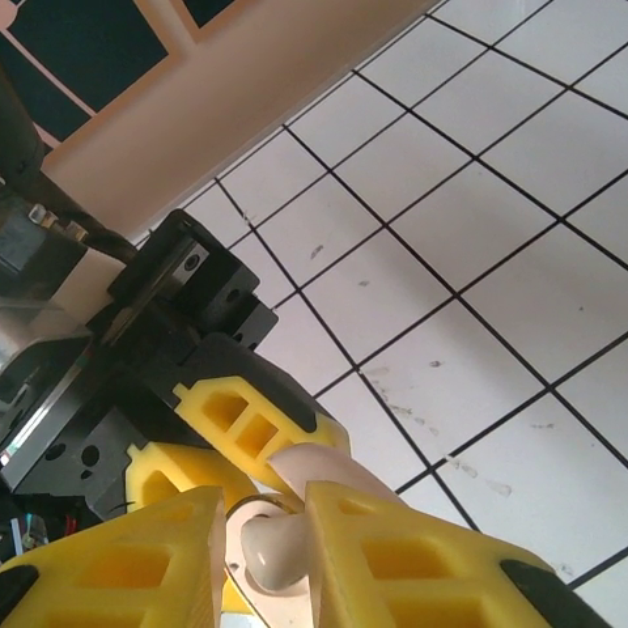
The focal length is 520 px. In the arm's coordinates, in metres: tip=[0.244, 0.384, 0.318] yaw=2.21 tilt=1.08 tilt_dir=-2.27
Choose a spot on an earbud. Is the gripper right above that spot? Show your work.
Earbud: at (276, 565)
Where the gripper would land: (306, 531)
Error right in the picture ≈ -0.007 m
Error up in the picture ≈ -0.006 m
Picture right, in the arm's axes = (cos(yaw), sin(yaw)) = (cos(2.21), sin(2.21)) = (-0.597, 0.803)
Picture up, in the arm's axes = (-sin(yaw), cos(yaw)) = (-0.803, -0.597)
Move = error right × picture right + error up × picture up = -0.007 × (-0.597, 0.803) + (-0.006) × (-0.803, -0.597) = (0.009, -0.002) m
Goal = tip + move = (0.244, 0.384) + (0.009, -0.002) = (0.253, 0.382) m
Length of the move = √(0.009² + (-0.002)²) = 0.009 m
Lined up (within 0.02 m)? 0.009 < 0.02, so yes
